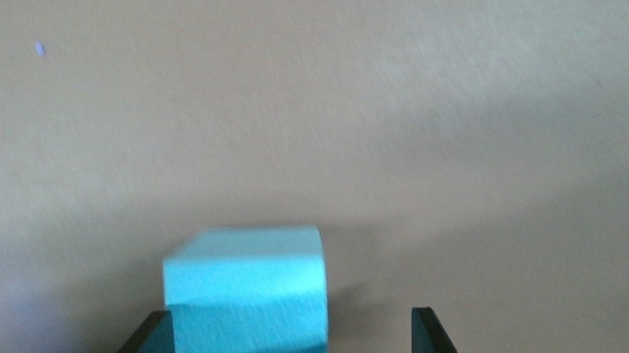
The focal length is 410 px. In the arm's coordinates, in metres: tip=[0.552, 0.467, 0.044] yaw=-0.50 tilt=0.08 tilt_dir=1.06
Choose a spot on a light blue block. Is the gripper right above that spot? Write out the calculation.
Light blue block: pixel (248, 300)
Spot straight below the gripper: (294, 313)
Offset right in the picture ~ -0.017 m
Offset up in the picture ~ 0.011 m
Picture right, in the arm's axes = (cos(yaw), sin(yaw)) = (cos(-0.50), sin(-0.50)) = (0.878, -0.479)
Picture up, in the arm's axes = (-sin(yaw), cos(yaw)) = (0.479, 0.878)
Move = offset right * picture right + offset up * picture up = -0.017 * (0.878, -0.479) + 0.011 * (0.479, 0.878) = (-0.010, 0.018) m
Goal = tip + move = (0.552, 0.467) + (-0.010, 0.018) = (0.542, 0.485) m
Length of the move = sqrt((-0.010)**2 + 0.018**2) = 0.021 m
Lined up (within 0.02 m)? 0.021 >= 0.02, so no
